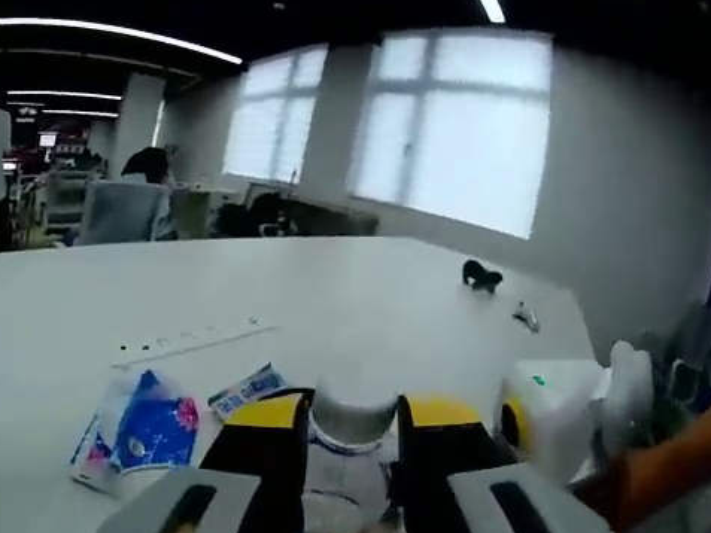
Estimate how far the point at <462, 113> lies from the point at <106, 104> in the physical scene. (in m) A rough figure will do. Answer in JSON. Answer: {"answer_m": 5.9}
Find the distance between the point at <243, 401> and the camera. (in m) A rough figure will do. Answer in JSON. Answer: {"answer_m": 0.3}
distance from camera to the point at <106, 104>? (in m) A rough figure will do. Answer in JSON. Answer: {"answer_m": 3.8}
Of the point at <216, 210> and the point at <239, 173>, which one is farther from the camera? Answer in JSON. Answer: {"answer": "point at <239, 173>"}
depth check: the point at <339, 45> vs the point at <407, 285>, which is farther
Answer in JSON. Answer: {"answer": "point at <339, 45>"}
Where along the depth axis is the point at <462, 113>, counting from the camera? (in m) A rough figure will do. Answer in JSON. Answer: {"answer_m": 2.3}
